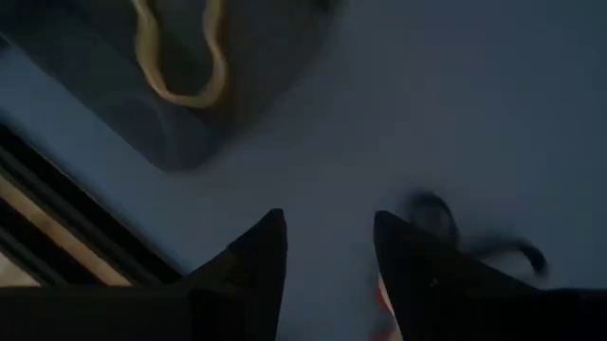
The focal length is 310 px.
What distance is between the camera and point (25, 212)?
9.49 inches

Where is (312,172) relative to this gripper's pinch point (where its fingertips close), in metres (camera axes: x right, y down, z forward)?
(-0.005, -0.019, 0.118)

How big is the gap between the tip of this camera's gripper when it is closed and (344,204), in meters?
0.12

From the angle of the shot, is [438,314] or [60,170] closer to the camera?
[438,314]

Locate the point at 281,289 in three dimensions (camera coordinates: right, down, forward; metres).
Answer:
(-0.007, 0.035, 0.092)

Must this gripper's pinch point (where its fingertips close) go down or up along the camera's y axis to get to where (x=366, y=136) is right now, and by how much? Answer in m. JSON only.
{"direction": "up", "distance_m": 0.045}

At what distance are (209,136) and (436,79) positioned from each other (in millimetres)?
167

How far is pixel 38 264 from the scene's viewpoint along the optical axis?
24.3cm

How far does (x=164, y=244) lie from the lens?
0.816ft

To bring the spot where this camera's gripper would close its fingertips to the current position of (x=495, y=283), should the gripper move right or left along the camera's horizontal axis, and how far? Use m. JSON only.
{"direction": "right", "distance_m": 0.027}

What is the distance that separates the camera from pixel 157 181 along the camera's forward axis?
0.24 m

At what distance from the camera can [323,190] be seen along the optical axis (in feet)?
0.75

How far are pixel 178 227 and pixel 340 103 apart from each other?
159 millimetres

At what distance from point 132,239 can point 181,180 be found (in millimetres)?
66

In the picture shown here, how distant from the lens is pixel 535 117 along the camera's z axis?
0.21 m

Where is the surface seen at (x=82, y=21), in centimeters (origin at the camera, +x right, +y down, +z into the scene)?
(-16.1, -11.0, 22.0)

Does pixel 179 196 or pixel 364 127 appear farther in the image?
pixel 179 196

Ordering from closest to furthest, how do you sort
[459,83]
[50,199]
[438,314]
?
[438,314], [459,83], [50,199]

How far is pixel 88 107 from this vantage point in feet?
0.76

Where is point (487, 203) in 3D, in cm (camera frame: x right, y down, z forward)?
(13.2, 2.2, 22.0)

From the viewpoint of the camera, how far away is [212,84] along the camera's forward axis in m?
0.21

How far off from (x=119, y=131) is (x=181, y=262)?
0.11m

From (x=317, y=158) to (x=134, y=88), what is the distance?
0.14m

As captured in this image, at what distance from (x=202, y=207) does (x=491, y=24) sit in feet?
0.79

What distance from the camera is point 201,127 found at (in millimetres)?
228

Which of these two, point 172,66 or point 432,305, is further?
point 172,66

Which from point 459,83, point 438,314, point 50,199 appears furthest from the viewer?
point 50,199
